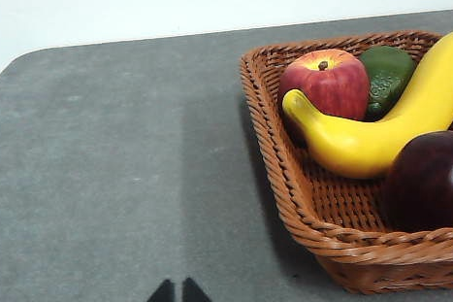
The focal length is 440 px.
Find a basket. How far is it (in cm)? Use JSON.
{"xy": [330, 212], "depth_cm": 29.9}
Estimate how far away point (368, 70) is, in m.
0.368
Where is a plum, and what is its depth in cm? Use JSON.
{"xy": [434, 181], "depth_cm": 24.3}
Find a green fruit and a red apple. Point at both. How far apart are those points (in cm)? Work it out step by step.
Green fruit: at (390, 66), depth ≈ 36.5 cm
Red apple: at (332, 78), depth ≈ 32.6 cm
Gap in the image plane ≈ 6.4 cm
Depth gap = 36.5 - 32.6 = 3.9 cm
Total distance = sqrt(gap in the image plane^2 + depth gap^2) = sqrt(6.4^2 + 3.9^2) = 7.5 cm
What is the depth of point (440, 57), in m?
0.343
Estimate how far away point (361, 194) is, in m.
0.311
